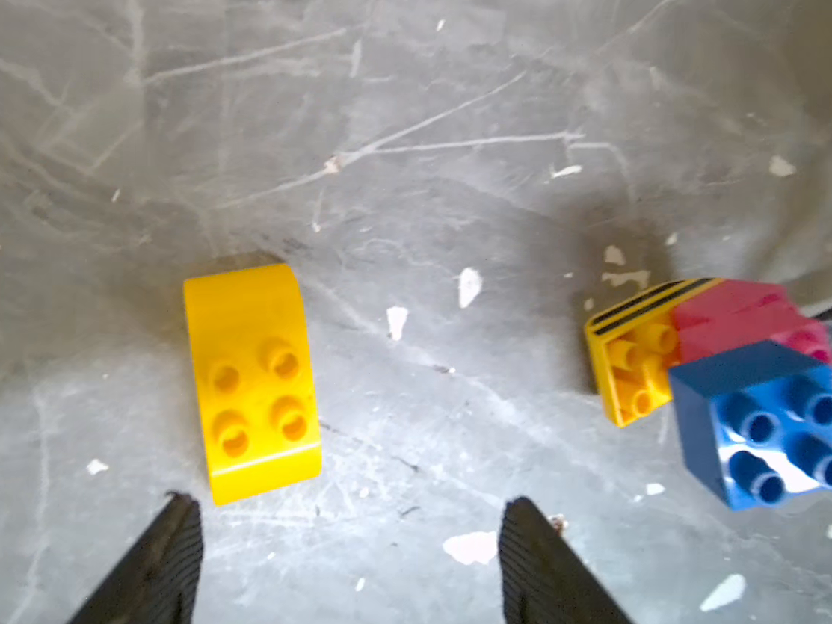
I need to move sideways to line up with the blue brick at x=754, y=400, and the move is 0.11 m right.
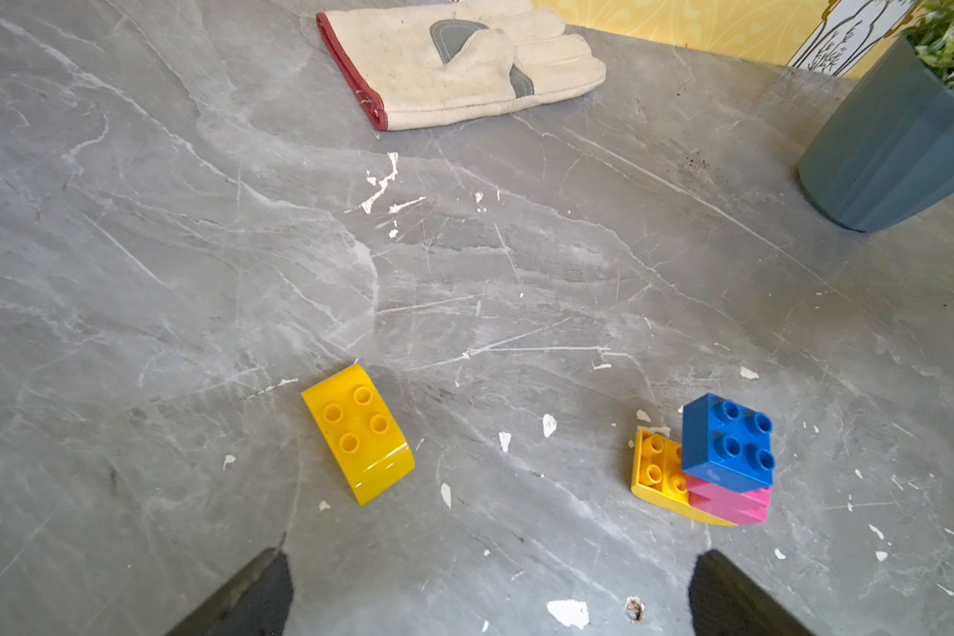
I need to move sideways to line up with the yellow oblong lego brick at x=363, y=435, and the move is 0.06 m left.
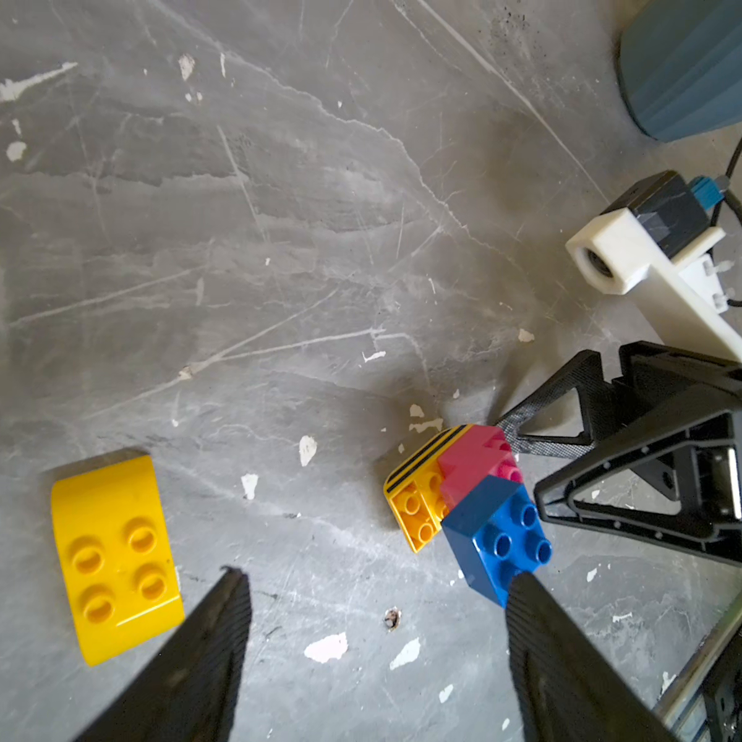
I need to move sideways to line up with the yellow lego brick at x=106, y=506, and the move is 0.09 m left.
